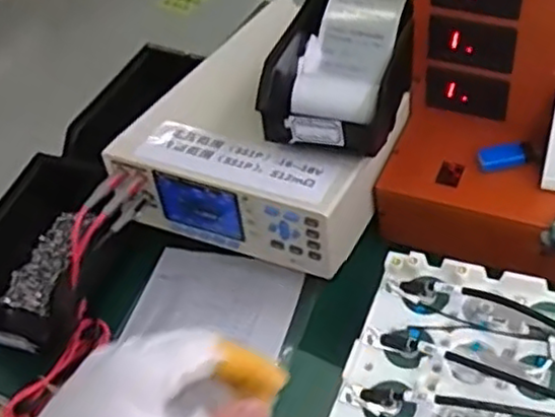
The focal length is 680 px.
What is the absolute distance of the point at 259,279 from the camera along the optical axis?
700mm

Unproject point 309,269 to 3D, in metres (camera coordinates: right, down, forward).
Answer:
(0.029, 0.053, 0.594)

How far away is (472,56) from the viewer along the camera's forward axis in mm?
602

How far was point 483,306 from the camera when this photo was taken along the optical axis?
0.45 meters

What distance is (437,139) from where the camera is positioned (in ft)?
2.10

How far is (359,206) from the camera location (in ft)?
2.02

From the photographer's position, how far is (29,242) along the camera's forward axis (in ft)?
2.37

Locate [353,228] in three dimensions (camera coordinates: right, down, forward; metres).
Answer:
(0.069, 0.019, 0.615)

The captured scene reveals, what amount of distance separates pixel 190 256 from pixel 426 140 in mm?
263

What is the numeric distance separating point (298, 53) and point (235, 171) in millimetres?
129

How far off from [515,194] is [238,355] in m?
0.34

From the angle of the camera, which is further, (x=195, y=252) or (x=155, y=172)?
(x=195, y=252)

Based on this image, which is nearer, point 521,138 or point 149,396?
point 149,396

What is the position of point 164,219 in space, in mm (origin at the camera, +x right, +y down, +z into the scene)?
(-98, 12, 663)

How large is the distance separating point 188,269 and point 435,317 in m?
0.32

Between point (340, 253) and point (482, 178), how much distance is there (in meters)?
0.15

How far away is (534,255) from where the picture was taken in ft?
1.88

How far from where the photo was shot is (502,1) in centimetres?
56.0

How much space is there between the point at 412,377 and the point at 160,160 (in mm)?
304

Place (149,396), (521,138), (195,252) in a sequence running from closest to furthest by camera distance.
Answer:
1. (149,396)
2. (521,138)
3. (195,252)

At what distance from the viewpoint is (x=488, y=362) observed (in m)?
0.42

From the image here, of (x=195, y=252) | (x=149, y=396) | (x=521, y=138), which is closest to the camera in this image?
(x=149, y=396)
